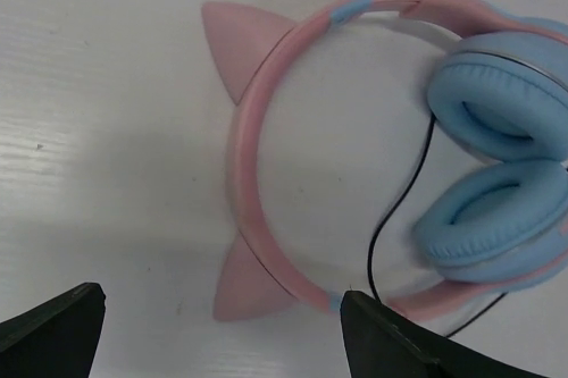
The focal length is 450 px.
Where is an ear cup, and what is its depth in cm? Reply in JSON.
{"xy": [499, 106], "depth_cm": 22.5}
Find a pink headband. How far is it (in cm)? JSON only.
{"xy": [256, 43], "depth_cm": 24.2}
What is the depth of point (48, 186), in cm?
22.2
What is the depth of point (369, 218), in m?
0.280
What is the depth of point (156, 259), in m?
0.244
